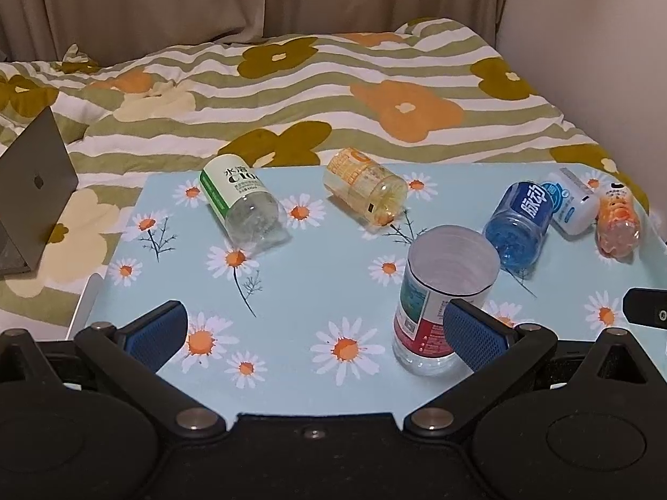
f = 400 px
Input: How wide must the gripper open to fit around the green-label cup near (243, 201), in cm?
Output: 6cm
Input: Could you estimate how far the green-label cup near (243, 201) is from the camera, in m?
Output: 0.39m
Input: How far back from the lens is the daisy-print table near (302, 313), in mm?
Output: 359mm
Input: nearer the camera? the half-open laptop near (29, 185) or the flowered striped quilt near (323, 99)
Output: The half-open laptop
